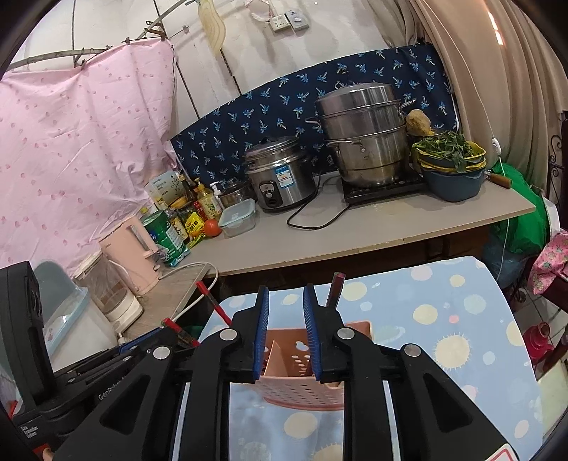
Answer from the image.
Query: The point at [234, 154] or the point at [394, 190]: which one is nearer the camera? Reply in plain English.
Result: Going with the point at [394, 190].
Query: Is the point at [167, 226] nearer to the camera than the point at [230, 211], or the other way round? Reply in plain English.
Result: That would be the point at [167, 226].
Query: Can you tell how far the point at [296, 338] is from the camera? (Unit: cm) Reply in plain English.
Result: I'd say 25.5 cm.
